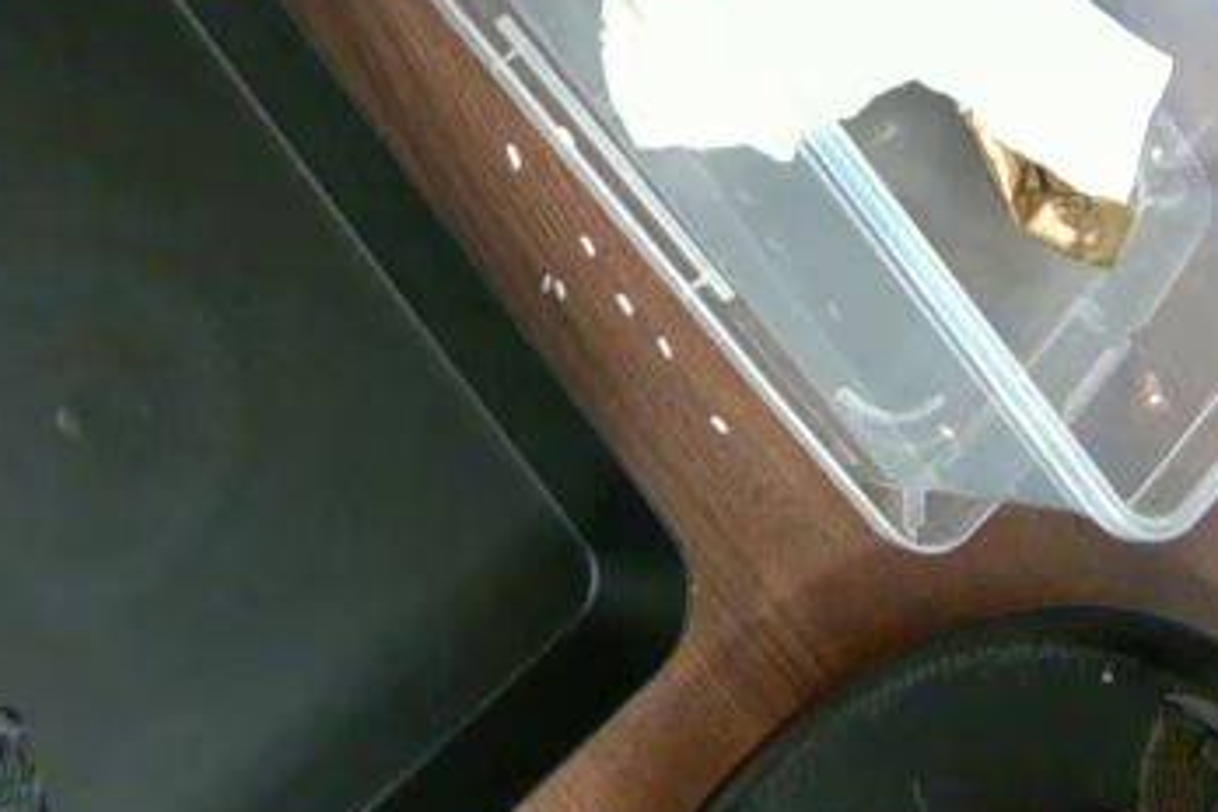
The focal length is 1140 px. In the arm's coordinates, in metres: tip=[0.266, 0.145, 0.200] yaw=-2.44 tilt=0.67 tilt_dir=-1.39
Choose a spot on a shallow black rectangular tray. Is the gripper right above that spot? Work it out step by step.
Shallow black rectangular tray: at (22, 400)
Going straight down, the gripper lands at: (290, 581)
Offset right in the picture ≈ -0.065 m
Offset up in the picture ≈ 0.044 m
Picture right, in the arm's axes = (cos(yaw), sin(yaw)) = (cos(-2.44), sin(-2.44)) = (-0.764, -0.645)
Picture up, in the arm's axes = (-sin(yaw), cos(yaw)) = (0.645, -0.764)
Move = offset right × picture right + offset up × picture up = -0.065 × (-0.764, -0.645) + 0.044 × (0.645, -0.764) = (0.078, 0.008) m
Goal = tip + move = (0.266, 0.145) + (0.078, 0.008) = (0.344, 0.153) m
Length of the move = √(0.078² + 0.008²) = 0.078 m
Lined up (within 0.02 m)? 0.078 ≥ 0.02, so no
